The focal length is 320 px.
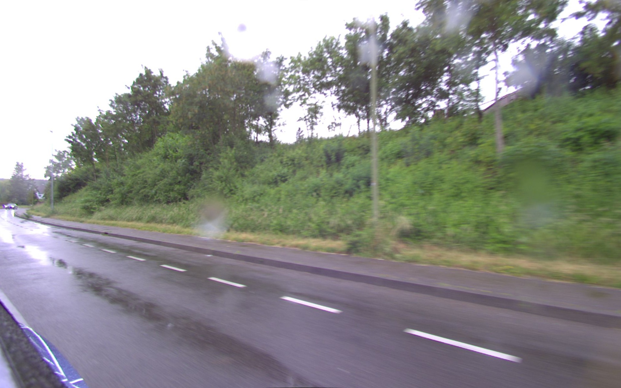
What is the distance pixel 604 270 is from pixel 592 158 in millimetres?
3634

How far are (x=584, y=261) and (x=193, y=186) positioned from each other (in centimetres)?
1652

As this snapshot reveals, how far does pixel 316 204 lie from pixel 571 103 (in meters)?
9.16

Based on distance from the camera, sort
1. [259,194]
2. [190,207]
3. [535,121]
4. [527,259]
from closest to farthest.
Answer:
[527,259] → [535,121] → [259,194] → [190,207]

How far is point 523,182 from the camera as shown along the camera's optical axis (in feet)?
26.1

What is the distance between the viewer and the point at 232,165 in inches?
643

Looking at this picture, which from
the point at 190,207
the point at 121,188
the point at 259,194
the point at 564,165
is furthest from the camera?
the point at 121,188

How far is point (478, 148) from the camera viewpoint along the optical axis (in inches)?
402

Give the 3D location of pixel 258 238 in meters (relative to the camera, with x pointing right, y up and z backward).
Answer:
(-1.55, -1.46, -10.55)

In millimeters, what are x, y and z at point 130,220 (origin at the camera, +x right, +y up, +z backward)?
(-10230, -1575, -18803)

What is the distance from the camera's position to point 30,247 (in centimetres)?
1119

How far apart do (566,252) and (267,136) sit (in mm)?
21865

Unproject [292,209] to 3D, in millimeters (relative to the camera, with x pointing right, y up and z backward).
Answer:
(-451, -581, -11465)

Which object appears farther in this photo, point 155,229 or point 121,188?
point 121,188

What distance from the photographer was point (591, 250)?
580cm

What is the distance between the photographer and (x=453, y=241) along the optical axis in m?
7.31

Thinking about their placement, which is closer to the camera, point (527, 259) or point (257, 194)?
point (527, 259)

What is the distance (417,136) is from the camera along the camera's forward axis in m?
13.9

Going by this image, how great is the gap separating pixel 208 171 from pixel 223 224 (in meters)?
7.53

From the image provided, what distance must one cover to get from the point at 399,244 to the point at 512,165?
3785 millimetres

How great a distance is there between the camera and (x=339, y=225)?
29.9 feet

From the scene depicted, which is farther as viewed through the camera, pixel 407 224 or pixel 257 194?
pixel 257 194

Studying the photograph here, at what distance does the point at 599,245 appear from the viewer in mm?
5741
